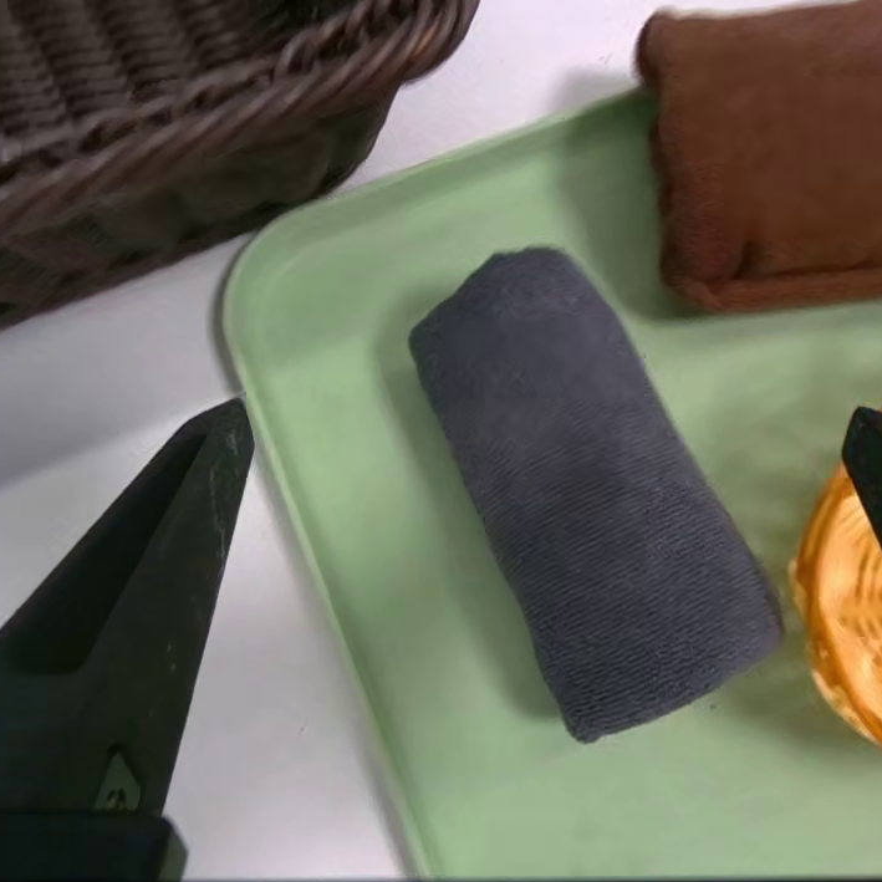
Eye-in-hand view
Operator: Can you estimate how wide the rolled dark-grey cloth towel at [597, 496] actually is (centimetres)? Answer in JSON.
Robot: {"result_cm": 5.3}
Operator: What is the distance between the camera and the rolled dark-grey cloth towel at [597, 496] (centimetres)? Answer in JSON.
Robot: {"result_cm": 18.6}
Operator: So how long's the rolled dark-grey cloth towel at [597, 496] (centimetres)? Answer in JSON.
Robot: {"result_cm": 11.5}
